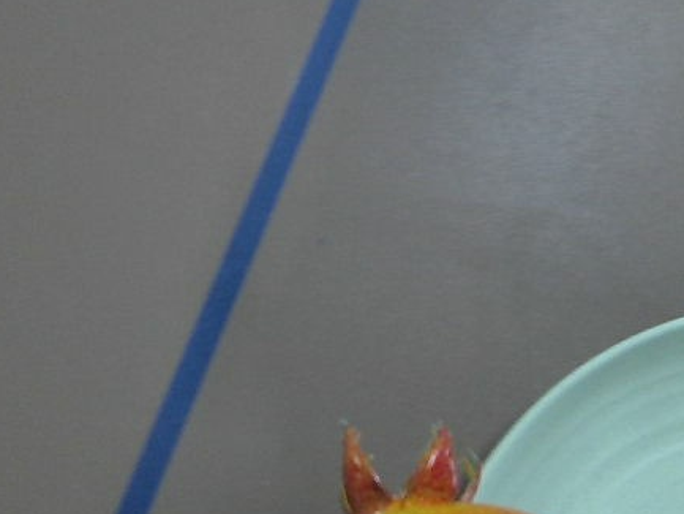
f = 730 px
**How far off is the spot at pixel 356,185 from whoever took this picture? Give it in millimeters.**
roughly 264 mm

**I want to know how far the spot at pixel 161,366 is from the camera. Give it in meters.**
roughly 0.253 m

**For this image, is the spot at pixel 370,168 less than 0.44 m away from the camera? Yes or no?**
yes

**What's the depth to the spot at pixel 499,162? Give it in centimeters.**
roughly 26.3 cm

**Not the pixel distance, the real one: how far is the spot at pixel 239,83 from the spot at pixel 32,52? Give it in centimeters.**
roughly 7.8 cm

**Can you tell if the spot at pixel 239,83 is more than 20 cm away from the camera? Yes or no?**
yes

